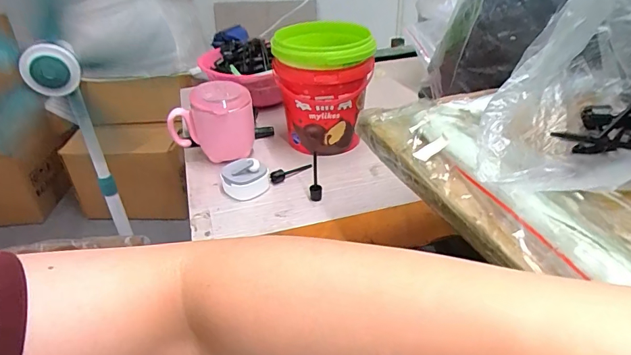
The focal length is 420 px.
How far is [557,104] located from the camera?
0.287m

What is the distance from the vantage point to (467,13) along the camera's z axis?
16.78 inches

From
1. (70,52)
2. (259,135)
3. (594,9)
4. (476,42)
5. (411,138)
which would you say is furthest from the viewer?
(70,52)

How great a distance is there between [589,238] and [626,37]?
20.1cm

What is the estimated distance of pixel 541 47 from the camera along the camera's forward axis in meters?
0.220

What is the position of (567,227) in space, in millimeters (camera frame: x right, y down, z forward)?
(127, 25, 213)

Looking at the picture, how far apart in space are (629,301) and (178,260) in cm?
17.0

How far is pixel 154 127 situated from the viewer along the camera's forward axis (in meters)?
1.468

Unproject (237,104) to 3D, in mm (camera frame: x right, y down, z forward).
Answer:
(-99, -93, 538)

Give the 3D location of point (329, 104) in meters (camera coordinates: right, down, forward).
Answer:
(0.018, -0.094, 0.547)

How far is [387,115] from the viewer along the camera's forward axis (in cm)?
37.0

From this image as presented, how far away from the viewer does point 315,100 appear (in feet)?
1.764

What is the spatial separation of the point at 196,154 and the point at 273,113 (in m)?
0.171

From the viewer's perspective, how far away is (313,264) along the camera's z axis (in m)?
0.170

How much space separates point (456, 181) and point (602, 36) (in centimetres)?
18.3

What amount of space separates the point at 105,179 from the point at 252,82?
0.641 m

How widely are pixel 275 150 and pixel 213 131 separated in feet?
0.312

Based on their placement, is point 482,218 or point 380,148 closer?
point 482,218

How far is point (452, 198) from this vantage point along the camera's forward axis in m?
0.269

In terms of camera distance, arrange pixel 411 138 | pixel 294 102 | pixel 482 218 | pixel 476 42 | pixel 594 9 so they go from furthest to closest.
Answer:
pixel 294 102 → pixel 476 42 → pixel 411 138 → pixel 482 218 → pixel 594 9

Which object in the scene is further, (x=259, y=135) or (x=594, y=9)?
(x=259, y=135)

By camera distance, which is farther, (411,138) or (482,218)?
(411,138)

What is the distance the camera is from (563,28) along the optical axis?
0.690 ft
